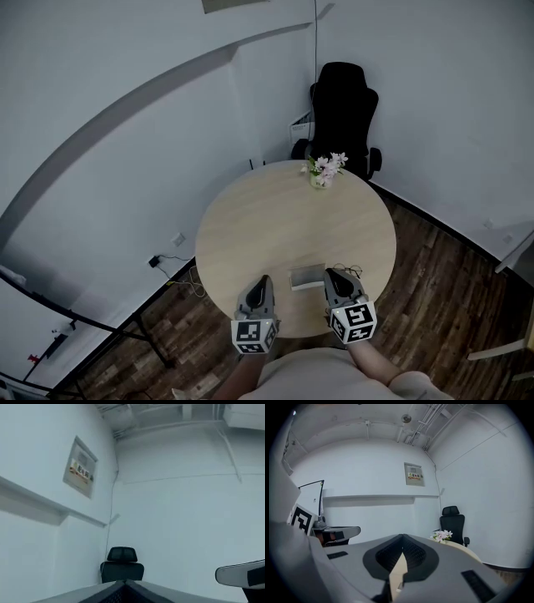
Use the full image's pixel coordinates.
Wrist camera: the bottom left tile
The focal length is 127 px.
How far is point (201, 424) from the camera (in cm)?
168.3
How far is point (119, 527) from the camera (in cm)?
171.9
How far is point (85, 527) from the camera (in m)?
1.363
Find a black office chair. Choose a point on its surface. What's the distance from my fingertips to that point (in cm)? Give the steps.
Where the fingertips would meet: pixel (128, 576), depth ≈ 11.0 cm
Black office chair: pixel (122, 563), depth ≈ 149.7 cm
Forward = object depth - fingertip depth = 149.7 - 11.0 = 138.7 cm
Right of the fingertips ≈ 2.9 cm
Down from the fingertips ≈ 50.6 cm
Straight-line distance = √(forward² + right² + down²) = √(138.7² + 2.9² + 50.6²) = 147.7 cm
